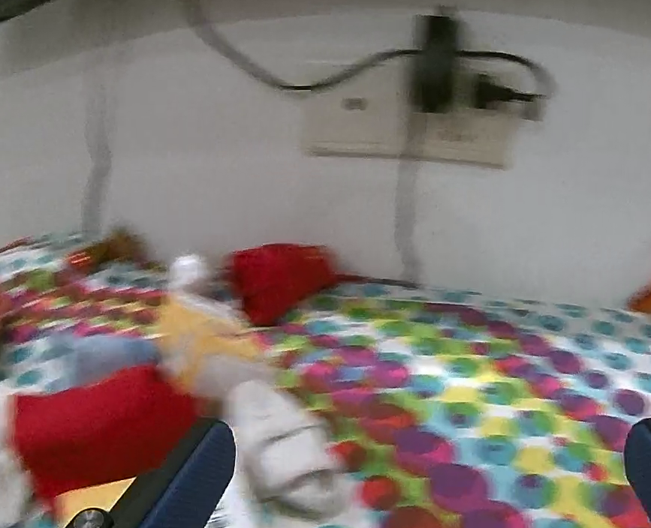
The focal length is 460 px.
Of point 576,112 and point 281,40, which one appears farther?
point 281,40

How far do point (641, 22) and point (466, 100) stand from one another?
164mm

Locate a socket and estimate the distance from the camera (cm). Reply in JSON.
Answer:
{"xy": [409, 124], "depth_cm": 35.8}

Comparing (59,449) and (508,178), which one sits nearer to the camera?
(59,449)

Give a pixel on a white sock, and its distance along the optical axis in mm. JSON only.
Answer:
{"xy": [289, 454], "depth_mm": 188}

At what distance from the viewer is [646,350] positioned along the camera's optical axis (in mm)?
287

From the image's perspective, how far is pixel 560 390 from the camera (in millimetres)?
258

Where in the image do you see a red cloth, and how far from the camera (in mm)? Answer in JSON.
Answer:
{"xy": [94, 424], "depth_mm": 188}

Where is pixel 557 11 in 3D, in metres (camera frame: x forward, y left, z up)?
(0.290, -0.169, 0.203)

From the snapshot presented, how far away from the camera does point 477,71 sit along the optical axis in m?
0.325

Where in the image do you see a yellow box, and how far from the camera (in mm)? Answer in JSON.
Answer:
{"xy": [199, 334], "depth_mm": 247}

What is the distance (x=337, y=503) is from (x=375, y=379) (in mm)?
102

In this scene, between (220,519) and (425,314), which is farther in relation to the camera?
(425,314)

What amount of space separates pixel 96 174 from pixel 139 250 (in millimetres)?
106

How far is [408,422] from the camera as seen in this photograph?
24.6 centimetres

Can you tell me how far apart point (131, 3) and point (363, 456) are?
472 millimetres

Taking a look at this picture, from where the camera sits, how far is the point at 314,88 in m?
0.374

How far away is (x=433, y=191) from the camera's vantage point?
0.376m

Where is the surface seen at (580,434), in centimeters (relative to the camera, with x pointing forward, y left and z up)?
(21.8, -14.0, -9.7)

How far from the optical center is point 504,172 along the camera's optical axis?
1.149 feet

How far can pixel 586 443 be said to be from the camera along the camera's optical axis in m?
0.211
